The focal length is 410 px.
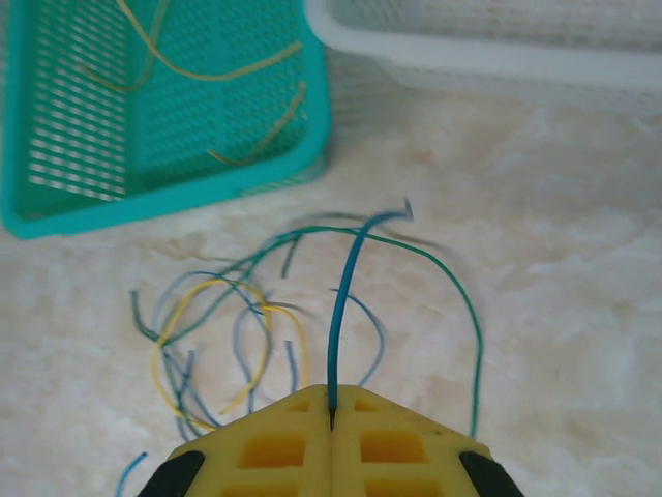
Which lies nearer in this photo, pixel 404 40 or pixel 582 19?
pixel 404 40

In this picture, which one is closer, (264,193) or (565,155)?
(565,155)

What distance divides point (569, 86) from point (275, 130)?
0.222 meters

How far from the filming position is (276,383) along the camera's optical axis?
1.052 feet

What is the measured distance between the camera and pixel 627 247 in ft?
0.863

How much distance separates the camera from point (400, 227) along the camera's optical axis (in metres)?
0.311

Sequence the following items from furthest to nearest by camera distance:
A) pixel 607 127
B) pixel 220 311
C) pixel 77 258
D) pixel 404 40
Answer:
pixel 77 258, pixel 220 311, pixel 607 127, pixel 404 40

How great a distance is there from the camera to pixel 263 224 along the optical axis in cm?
34.8

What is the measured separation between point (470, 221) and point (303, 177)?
12.8 cm

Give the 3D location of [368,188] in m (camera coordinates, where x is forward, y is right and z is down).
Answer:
(0.324, 0.030, -0.051)

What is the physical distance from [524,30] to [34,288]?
20.08 inches

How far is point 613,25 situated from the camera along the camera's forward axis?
0.282 meters

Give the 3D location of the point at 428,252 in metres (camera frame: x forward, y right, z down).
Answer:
(0.302, 0.072, -0.001)

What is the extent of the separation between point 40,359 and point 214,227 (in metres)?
0.228

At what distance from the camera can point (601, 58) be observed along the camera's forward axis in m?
0.187

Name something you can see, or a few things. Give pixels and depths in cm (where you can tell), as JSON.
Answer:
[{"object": "teal basket", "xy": [155, 202], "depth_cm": 25.5}, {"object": "table", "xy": [538, 207], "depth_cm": 28.4}, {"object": "blue strand", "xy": [339, 311]}]

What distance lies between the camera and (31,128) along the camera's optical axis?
321 millimetres

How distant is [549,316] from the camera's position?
270mm
